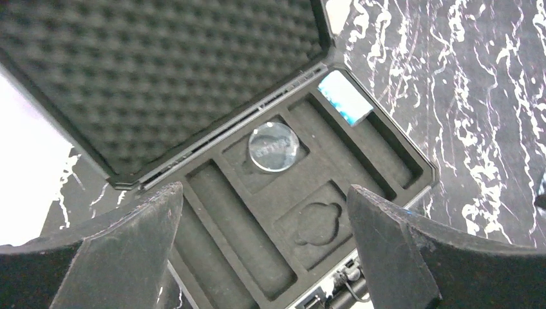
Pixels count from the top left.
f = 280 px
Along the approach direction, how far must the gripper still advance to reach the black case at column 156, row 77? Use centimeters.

18.5

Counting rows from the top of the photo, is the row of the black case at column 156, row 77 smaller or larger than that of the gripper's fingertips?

smaller

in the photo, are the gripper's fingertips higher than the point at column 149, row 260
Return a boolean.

true

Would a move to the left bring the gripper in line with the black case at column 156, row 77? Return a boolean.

true

